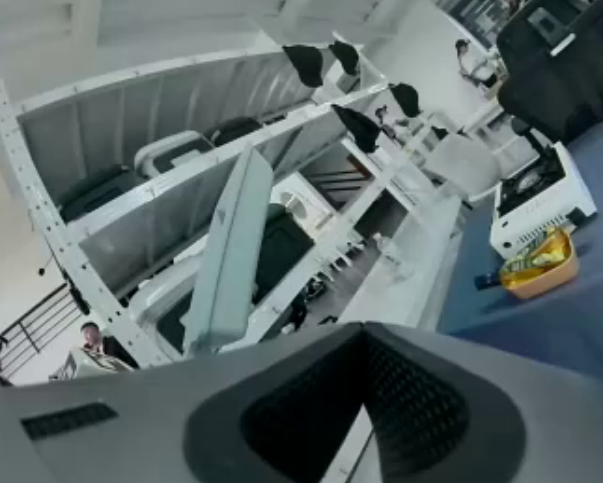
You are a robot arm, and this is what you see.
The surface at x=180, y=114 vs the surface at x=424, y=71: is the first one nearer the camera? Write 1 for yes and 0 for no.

1

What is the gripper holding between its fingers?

Nothing

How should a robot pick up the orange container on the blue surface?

Grip it gently by its rim or sides and keep it level so that nothing inside falls out.

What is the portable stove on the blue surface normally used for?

It is normally used for heating or cooking food.

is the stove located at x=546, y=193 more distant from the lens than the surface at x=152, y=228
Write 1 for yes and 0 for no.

0

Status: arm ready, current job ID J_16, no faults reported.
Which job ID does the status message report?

The status message reports job ID J_16.

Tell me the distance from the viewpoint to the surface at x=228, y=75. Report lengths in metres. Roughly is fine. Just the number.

1.20

